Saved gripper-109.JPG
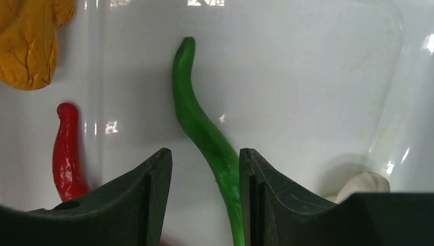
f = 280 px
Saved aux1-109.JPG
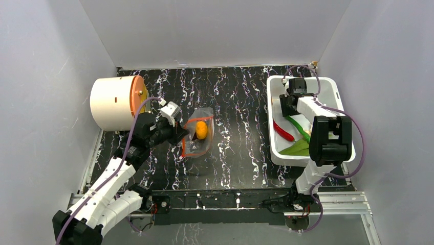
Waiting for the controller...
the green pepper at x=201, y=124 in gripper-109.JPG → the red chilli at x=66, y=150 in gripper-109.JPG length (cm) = 7.8
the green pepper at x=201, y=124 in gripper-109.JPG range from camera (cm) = 16.8
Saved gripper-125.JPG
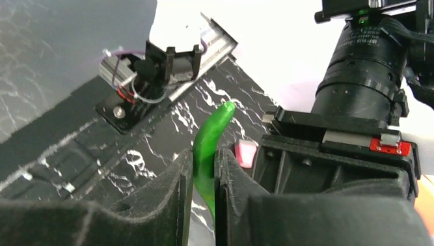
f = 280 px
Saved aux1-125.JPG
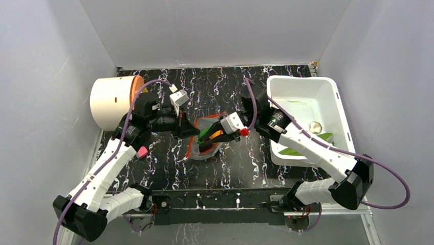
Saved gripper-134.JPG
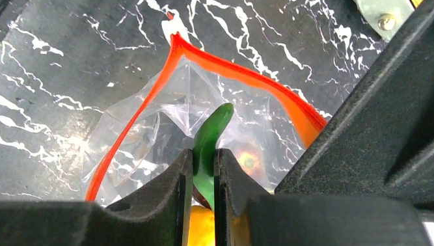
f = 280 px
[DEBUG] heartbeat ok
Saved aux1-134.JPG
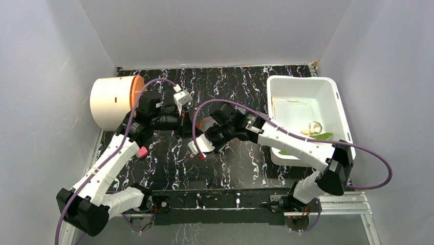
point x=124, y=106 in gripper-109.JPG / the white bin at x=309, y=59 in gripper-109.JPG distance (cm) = 12.0
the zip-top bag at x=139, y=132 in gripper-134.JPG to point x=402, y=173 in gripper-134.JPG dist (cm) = 28.4
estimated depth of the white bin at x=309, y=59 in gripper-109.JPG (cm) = 18.1
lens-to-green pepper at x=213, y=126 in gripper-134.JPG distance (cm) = 13.7
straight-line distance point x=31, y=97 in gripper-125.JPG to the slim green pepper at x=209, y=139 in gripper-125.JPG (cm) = 40.4
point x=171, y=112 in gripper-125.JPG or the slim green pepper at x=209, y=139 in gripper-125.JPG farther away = point x=171, y=112 in gripper-125.JPG
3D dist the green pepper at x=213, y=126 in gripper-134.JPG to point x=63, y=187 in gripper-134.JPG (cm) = 23.9
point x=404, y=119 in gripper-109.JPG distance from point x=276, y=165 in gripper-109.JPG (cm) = 10.5
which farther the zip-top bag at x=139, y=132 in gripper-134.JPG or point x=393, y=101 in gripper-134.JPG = zip-top bag at x=139, y=132 in gripper-134.JPG
